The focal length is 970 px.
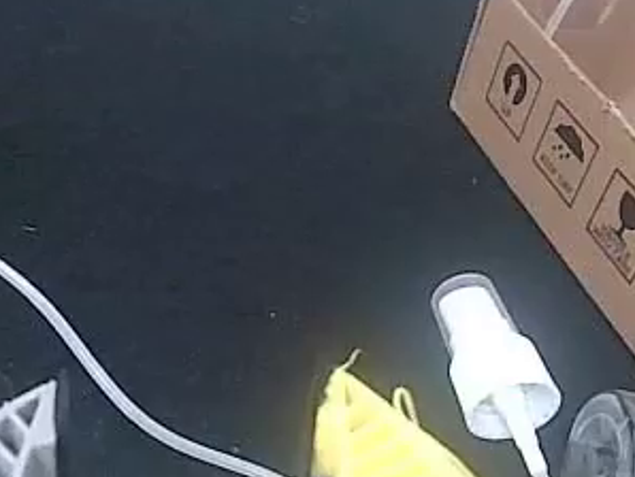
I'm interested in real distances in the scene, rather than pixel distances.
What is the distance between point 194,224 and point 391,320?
6.8 centimetres

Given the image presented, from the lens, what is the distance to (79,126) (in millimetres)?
329

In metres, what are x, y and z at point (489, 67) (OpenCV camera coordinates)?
(0.057, -0.058, 0.340)

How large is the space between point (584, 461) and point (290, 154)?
0.475 feet

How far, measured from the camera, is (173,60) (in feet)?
1.20

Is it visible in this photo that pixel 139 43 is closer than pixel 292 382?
No

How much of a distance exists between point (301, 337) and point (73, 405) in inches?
2.69

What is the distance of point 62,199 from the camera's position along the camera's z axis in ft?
0.99

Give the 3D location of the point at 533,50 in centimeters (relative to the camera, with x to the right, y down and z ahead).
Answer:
(6.6, -5.8, 31.6)

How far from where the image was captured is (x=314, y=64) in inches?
14.94

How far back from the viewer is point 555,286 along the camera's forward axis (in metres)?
0.31

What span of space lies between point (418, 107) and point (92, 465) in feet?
0.64

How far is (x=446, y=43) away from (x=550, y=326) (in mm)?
151

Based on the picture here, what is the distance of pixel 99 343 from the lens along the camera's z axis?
0.26 m

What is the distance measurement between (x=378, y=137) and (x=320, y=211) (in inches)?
1.89

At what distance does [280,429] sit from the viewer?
25.2 cm

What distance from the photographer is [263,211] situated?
0.31 m

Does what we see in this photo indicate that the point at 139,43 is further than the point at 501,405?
Yes

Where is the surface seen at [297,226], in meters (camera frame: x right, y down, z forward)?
(-0.006, -0.004, 0.312)

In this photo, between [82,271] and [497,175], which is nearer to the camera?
[82,271]

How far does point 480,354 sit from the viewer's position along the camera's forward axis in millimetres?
269
